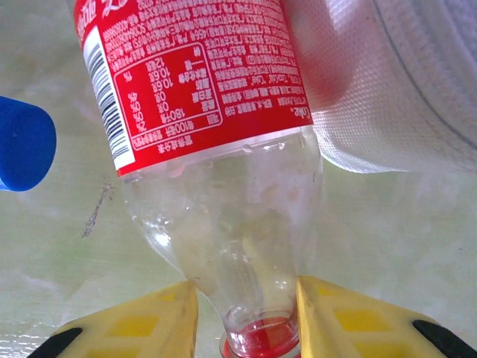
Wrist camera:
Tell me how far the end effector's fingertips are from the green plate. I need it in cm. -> no green plate in this image
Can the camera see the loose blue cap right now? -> yes
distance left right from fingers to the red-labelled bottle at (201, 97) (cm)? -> 1.1 cm to the left
